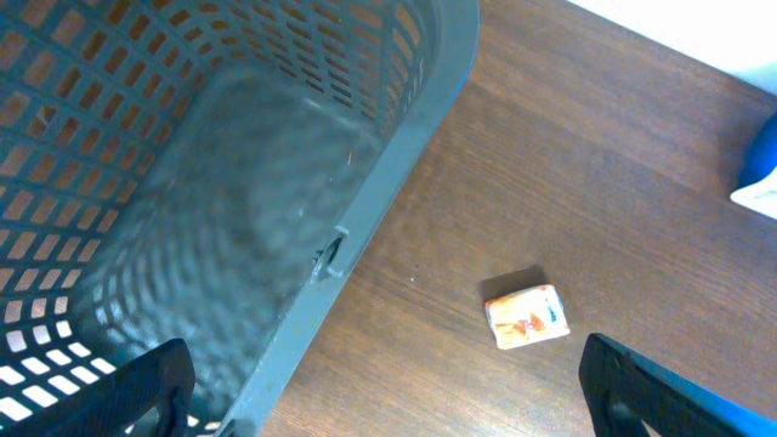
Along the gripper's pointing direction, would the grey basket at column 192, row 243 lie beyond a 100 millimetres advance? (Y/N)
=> Y
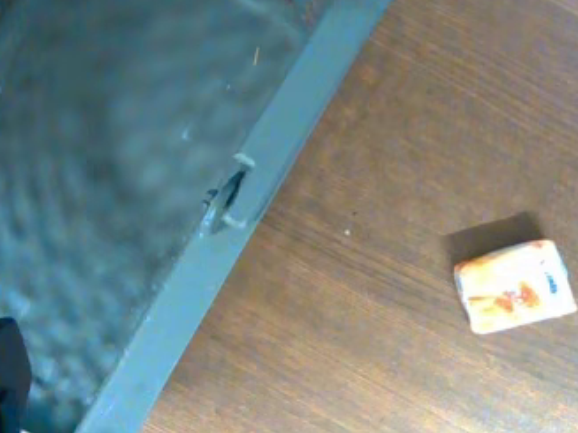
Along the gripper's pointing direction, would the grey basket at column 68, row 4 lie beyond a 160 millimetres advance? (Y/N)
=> Y
